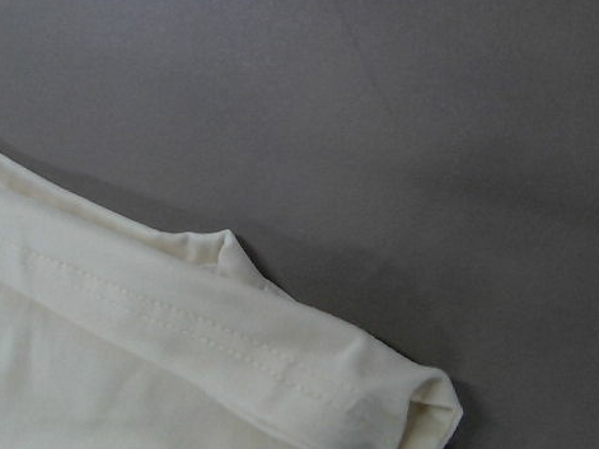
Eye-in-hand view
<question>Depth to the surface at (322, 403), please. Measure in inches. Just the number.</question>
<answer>7.3</answer>
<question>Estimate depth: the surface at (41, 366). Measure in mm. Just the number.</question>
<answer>232</answer>
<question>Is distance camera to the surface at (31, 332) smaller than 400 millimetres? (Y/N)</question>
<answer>Y.</answer>
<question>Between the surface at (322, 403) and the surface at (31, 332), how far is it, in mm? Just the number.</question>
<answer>125</answer>
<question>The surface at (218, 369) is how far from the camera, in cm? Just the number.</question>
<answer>20.1</answer>
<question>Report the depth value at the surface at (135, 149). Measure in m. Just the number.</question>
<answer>0.221</answer>
